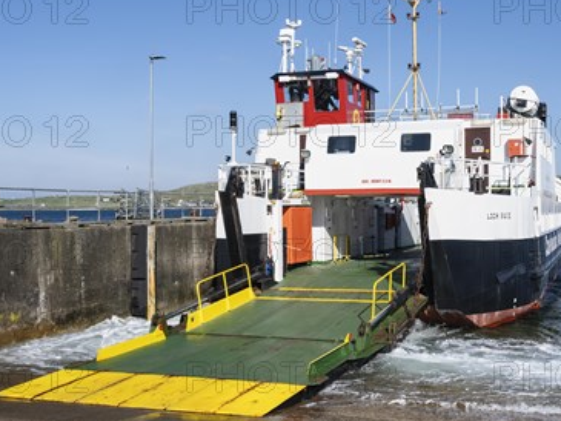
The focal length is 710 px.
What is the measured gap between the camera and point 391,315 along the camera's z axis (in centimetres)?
1262

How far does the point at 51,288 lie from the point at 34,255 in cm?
89

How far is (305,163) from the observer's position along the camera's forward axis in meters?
18.1

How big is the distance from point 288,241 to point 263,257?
1.23m

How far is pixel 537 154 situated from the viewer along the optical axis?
1762cm

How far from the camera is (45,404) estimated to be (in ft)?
31.5

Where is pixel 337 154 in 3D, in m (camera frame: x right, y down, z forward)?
(1.41, -1.39, 17.54)

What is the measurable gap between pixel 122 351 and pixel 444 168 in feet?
23.9

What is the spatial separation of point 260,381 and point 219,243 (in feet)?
19.2

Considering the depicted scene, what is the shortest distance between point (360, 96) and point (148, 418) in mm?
14051

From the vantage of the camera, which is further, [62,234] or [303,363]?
[62,234]

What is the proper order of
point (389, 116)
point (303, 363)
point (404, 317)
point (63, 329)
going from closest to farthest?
point (303, 363) < point (404, 317) < point (63, 329) < point (389, 116)

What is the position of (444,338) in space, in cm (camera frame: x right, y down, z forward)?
(347, 271, 1496)

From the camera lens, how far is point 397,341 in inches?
491

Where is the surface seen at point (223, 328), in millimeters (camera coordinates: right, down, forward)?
(-992, 2074, 12868)

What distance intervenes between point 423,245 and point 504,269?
92.8 inches

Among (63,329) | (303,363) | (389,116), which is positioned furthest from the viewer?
(389,116)

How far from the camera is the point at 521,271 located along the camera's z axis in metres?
16.4

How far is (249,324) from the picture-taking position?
507 inches

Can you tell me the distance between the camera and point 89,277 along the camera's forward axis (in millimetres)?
16824

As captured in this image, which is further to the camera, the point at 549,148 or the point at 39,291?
the point at 549,148

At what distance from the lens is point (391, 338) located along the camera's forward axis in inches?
479

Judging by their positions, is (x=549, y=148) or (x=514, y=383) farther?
(x=549, y=148)
